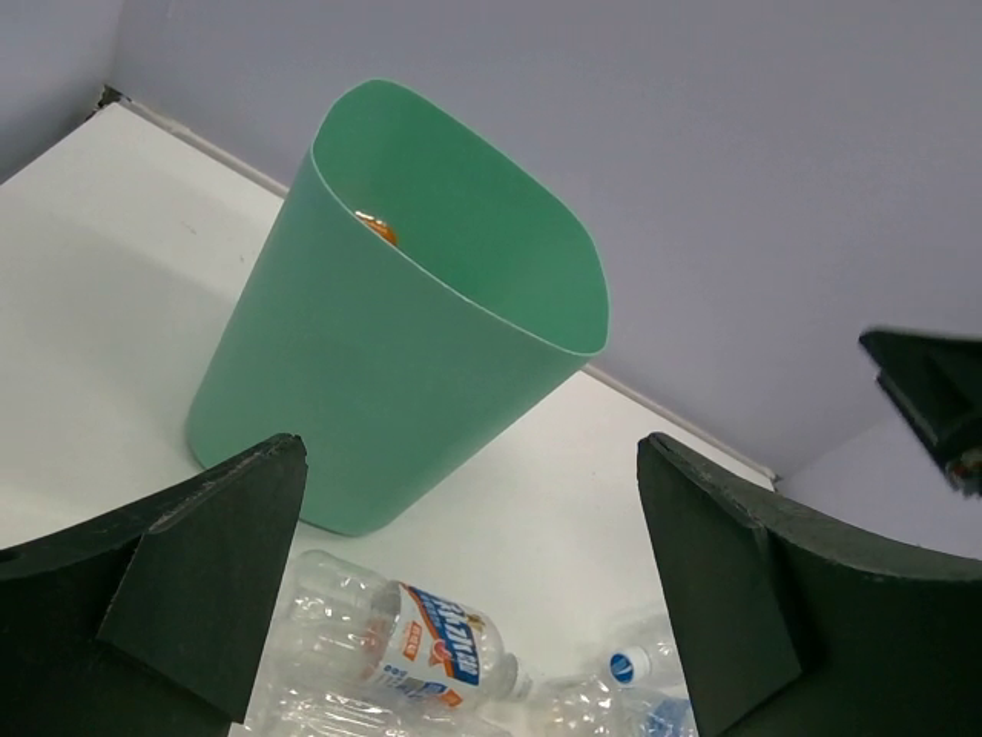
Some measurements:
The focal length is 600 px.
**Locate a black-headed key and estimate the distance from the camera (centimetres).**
I'd need a view that shows the black-headed key, and this one doesn't.

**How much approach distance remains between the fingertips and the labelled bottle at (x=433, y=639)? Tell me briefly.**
Approx. 3.3 centimeters.

